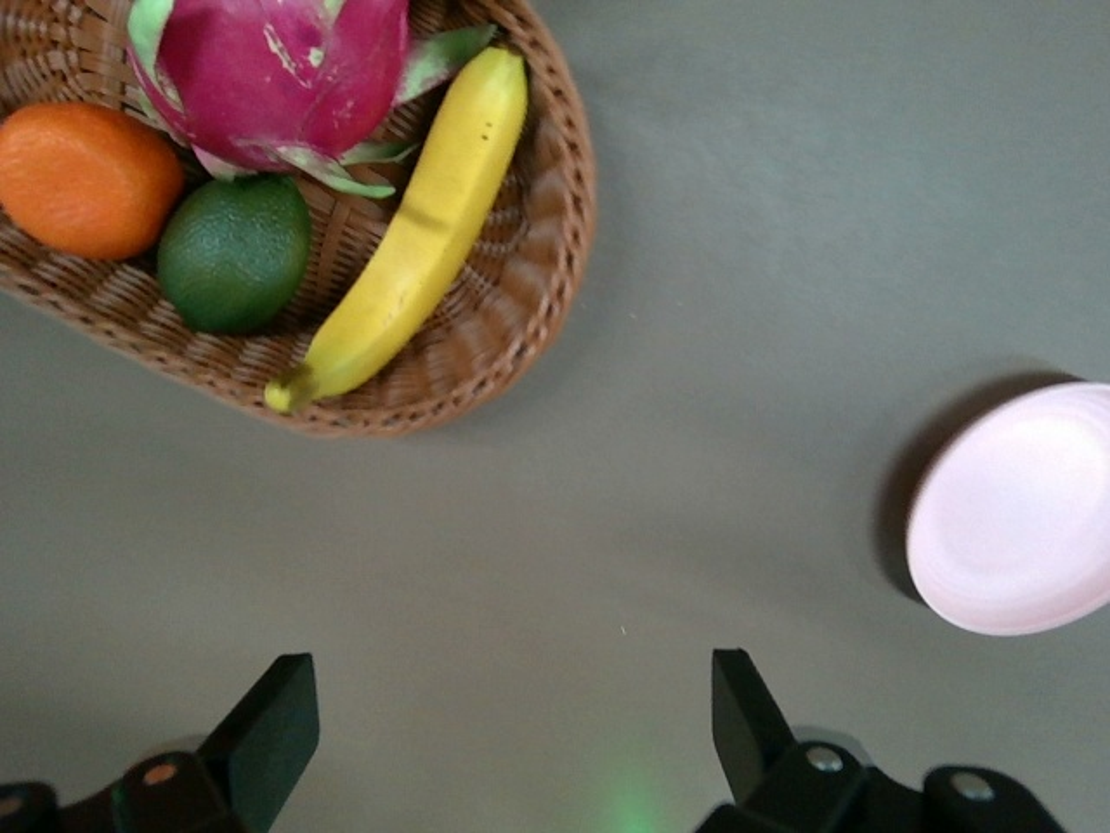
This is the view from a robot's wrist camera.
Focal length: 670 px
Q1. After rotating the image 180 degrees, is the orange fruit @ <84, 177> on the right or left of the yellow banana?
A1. right

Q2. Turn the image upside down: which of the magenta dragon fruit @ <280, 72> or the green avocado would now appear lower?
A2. the magenta dragon fruit

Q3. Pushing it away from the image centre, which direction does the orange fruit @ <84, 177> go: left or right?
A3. left

